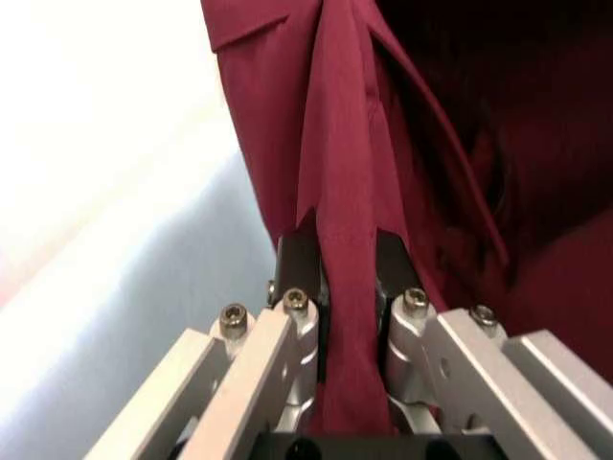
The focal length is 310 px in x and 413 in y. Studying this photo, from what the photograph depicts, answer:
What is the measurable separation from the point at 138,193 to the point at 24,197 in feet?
0.411

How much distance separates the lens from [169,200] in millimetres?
458

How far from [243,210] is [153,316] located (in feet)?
0.723

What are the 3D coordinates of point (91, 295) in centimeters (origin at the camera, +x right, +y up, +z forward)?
(-25.0, -5.6, 36.3)

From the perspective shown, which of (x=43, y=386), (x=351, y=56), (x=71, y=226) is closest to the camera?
(x=351, y=56)

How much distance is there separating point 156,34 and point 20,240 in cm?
34.1

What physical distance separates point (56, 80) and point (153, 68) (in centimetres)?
18.4

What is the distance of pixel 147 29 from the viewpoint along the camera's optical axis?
0.544 metres

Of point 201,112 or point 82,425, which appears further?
point 201,112

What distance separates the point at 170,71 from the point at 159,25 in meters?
0.062

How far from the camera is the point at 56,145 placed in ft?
1.342

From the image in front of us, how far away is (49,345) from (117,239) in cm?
11.4

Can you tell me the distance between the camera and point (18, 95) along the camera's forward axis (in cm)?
36.8

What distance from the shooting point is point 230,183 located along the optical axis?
550mm

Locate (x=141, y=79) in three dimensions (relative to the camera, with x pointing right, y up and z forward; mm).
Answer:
(-283, 200, 540)

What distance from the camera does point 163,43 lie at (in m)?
0.581

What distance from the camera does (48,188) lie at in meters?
0.404

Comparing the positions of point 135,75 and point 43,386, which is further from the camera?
point 135,75

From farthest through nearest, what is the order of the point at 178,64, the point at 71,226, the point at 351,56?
the point at 178,64, the point at 71,226, the point at 351,56

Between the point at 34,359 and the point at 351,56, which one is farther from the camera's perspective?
the point at 34,359

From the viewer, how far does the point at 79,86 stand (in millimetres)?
433

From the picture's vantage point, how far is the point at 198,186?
497mm

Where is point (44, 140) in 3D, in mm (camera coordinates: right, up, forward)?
(-333, 88, 396)
